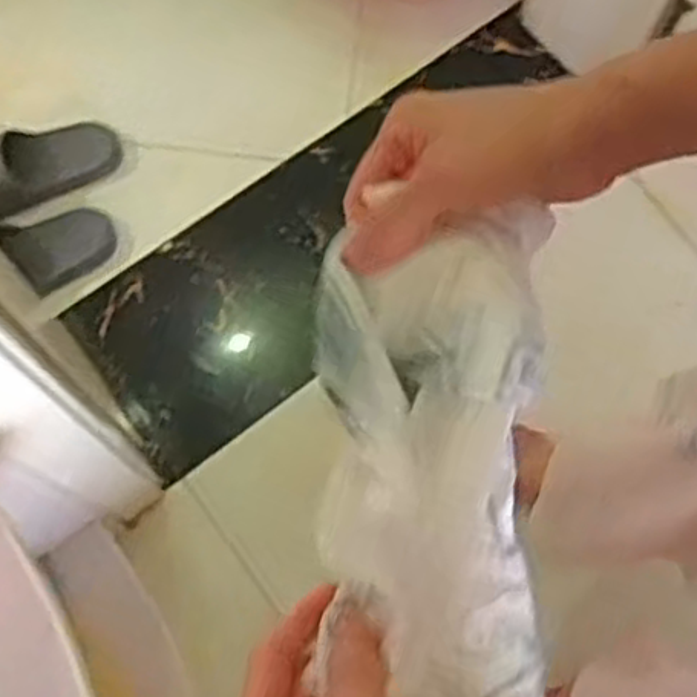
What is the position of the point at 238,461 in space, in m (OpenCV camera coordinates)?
(-0.136, 0.138, 1.269)

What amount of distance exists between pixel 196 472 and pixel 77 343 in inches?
8.76

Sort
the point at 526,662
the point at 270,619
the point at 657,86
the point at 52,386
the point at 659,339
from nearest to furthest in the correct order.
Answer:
the point at 657,86
the point at 526,662
the point at 52,386
the point at 270,619
the point at 659,339

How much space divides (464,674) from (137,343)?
3.234ft

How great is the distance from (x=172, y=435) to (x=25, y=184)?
15.40 inches

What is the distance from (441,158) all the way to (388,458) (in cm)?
11.8

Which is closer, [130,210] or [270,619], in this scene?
[270,619]

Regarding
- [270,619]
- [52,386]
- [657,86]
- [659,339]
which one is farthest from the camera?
[659,339]

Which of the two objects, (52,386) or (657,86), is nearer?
(657,86)

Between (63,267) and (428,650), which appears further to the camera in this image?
(63,267)

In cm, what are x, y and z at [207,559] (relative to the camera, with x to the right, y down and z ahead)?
(-17.0, 25.2, 125.4)

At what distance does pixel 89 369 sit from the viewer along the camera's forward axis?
4.231 ft

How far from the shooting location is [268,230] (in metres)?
1.377

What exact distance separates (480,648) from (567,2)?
1152 millimetres

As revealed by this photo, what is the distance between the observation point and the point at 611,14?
1311mm

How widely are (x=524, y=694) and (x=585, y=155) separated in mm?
207

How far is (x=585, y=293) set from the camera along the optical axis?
1.368m

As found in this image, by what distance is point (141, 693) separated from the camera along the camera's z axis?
1.104 meters

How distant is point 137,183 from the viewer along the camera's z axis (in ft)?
4.543

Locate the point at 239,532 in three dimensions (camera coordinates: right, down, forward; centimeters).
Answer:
(-13.2, 22.0, 125.2)

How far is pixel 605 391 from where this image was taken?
4.549 feet

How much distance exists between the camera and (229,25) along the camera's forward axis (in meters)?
1.488

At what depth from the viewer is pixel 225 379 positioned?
134.3 cm
